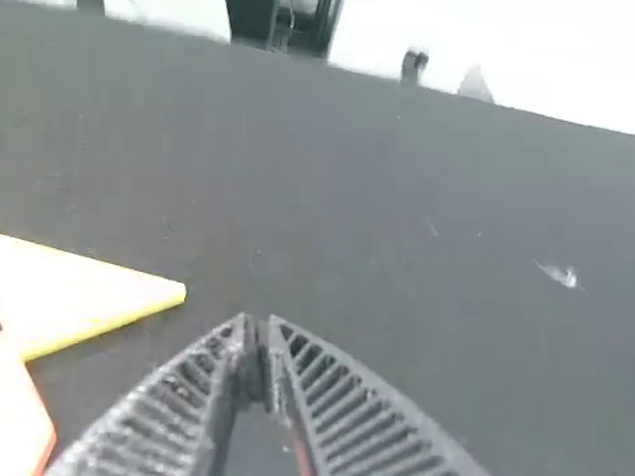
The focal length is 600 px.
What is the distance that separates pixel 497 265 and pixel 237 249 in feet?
0.45

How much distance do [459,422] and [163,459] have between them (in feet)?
0.59

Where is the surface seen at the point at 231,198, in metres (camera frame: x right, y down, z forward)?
(-0.044, -0.020, 0.309)

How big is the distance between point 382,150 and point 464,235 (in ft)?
0.26

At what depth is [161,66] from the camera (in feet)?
1.26

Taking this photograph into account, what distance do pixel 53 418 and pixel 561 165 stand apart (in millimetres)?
338

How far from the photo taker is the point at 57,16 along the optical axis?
40.2 centimetres

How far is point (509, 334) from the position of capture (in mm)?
283

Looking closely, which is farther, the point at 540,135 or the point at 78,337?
the point at 540,135

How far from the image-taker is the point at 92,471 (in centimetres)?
8.5

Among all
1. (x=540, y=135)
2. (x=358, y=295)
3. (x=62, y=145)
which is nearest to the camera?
(x=358, y=295)

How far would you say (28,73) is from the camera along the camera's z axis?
34.9 centimetres

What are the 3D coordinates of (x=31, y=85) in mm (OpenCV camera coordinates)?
(-162, -86, 341)

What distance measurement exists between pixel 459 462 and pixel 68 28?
1.294 feet

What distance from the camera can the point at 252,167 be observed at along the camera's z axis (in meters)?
0.33

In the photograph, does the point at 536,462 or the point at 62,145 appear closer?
the point at 536,462

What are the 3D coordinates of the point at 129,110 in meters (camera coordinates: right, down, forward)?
(-0.107, -0.073, 0.344)

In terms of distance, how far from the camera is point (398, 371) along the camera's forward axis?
0.25 metres

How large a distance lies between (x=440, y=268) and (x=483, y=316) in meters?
0.03

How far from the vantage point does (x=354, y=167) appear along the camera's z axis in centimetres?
35.1

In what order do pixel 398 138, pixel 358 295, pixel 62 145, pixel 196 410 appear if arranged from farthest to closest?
pixel 398 138, pixel 62 145, pixel 358 295, pixel 196 410

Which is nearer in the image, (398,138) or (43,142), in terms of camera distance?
(43,142)

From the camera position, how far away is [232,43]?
426 millimetres
